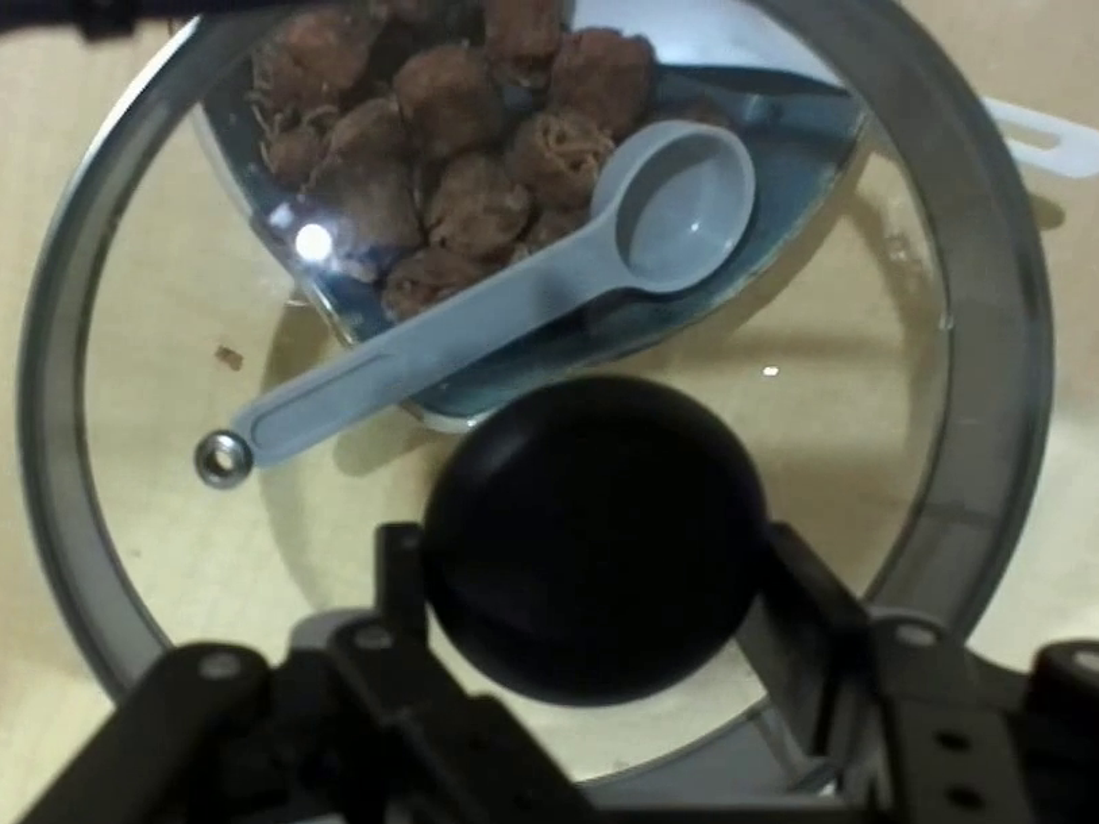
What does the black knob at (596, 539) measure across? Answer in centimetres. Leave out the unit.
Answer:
5.3
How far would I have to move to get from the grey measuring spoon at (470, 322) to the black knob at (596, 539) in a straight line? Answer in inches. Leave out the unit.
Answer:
5.0
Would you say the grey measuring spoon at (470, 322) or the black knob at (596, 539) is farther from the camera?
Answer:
grey measuring spoon
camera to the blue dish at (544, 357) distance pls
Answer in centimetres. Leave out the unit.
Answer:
27.9
